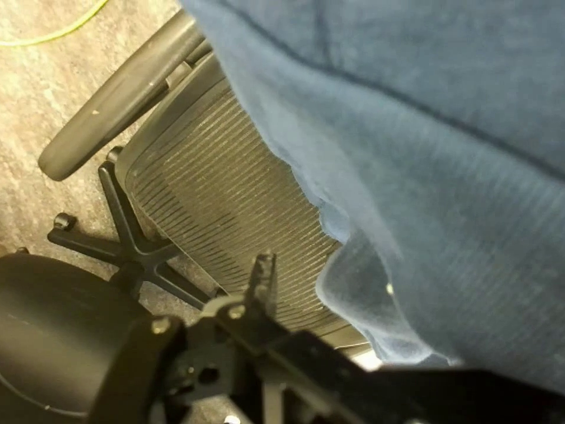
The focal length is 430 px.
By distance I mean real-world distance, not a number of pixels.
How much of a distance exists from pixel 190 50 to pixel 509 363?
0.34 m

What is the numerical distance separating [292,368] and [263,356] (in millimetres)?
10

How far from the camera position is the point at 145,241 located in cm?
129.7

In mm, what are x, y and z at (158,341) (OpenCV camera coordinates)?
(-29, 30, 104)

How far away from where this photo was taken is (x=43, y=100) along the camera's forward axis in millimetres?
1214

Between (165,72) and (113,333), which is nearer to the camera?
(165,72)

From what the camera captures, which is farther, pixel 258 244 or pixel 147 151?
pixel 258 244

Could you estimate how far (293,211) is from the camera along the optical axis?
2.335ft

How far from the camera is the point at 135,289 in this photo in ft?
4.27

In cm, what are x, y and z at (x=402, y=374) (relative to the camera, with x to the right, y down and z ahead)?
(2.6, 3.5, 9.3)

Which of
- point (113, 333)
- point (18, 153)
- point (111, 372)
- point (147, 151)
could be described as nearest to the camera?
point (111, 372)

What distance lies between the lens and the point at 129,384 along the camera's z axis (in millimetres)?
90

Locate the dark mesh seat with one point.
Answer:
[242, 206]

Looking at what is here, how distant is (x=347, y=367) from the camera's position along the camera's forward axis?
87 mm

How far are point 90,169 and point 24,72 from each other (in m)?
0.29

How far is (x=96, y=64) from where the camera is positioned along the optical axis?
112.1 cm

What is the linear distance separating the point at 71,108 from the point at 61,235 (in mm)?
396

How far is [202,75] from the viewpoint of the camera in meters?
0.56
